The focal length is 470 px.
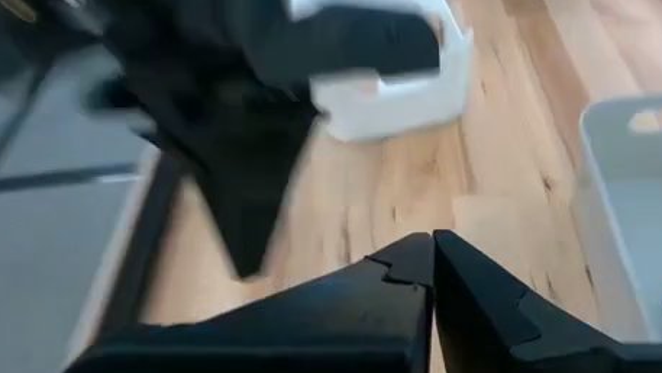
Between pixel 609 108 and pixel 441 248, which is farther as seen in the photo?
pixel 609 108

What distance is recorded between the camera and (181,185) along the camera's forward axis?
424 millimetres

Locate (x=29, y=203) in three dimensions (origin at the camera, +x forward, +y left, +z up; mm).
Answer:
(1699, 1005, -56)

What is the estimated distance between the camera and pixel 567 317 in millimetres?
63

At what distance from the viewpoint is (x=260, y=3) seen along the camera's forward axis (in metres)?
0.174

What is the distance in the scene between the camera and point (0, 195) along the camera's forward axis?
1.767m

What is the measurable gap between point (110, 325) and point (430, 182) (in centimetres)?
24.9

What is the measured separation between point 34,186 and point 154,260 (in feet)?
5.393

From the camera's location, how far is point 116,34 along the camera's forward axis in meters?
0.159

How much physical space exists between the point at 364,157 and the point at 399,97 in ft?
0.196

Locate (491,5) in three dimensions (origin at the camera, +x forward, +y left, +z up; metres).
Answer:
(0.493, -0.177, 0.200)

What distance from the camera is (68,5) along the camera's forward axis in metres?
0.155

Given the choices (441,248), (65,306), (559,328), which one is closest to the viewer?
(559,328)

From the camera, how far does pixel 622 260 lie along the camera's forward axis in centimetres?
21.4

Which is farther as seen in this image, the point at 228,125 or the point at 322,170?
the point at 322,170

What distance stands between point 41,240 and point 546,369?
1.796 m

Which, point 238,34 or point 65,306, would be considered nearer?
point 238,34

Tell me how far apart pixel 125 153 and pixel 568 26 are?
5.349 ft

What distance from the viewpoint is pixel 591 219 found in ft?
0.881

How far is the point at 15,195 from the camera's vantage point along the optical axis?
5.738ft

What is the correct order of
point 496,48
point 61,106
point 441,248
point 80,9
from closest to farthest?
point 441,248 → point 80,9 → point 496,48 → point 61,106

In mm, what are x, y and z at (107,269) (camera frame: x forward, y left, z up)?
(371, 164, -61)

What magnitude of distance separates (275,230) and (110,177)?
164.7 cm
